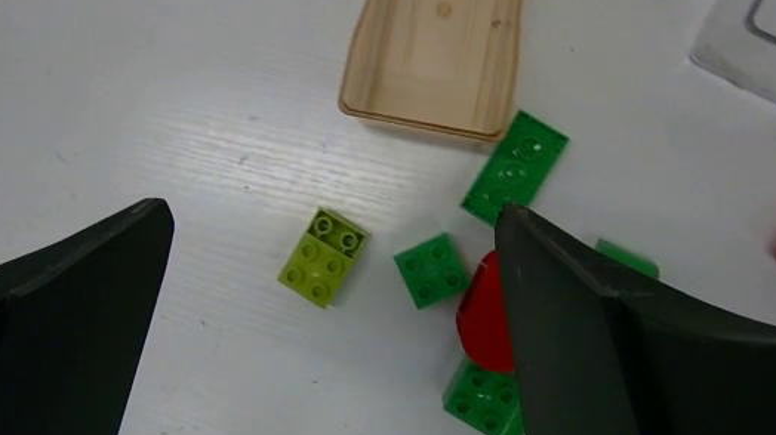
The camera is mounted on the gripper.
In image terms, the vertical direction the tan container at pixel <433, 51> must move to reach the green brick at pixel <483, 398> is down.
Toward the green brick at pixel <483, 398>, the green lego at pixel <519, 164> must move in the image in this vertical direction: down.
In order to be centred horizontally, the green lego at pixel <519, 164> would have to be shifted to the left.
